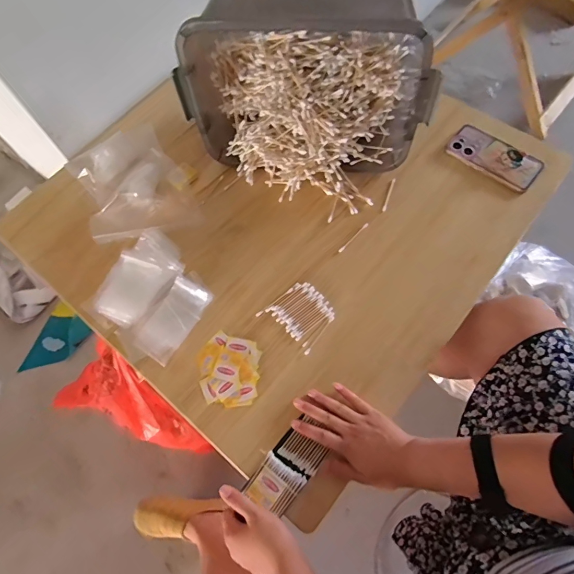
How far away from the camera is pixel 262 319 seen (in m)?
0.624

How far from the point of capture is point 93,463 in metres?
1.126

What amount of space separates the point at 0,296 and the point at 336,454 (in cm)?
124.9

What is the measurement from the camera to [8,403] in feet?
3.838

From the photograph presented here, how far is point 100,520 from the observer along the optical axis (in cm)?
104.0

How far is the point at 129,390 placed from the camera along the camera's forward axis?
808 millimetres

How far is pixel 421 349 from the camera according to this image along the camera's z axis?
24.24 inches

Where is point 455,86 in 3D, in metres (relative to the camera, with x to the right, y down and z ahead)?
(0.685, -0.813, 1.581)

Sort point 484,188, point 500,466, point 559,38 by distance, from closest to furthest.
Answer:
point 500,466 → point 484,188 → point 559,38

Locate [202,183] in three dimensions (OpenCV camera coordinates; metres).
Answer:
(-0.162, -0.200, 0.755)

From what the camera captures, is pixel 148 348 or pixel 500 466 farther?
pixel 148 348

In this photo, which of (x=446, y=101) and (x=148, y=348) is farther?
(x=446, y=101)

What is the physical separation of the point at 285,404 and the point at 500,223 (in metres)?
0.485

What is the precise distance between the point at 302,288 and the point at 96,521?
917 millimetres

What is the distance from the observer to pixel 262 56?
2.138ft

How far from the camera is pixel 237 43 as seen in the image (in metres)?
0.664

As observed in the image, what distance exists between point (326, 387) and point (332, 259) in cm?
21.6

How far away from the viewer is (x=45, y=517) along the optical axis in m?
1.043

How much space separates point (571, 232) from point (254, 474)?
2.016 meters

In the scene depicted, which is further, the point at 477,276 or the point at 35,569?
the point at 35,569

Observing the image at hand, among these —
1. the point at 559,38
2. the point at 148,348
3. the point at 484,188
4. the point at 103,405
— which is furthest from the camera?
the point at 559,38

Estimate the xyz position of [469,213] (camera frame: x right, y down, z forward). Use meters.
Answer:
(0.324, -0.129, 0.682)

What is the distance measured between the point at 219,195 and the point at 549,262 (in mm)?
1002
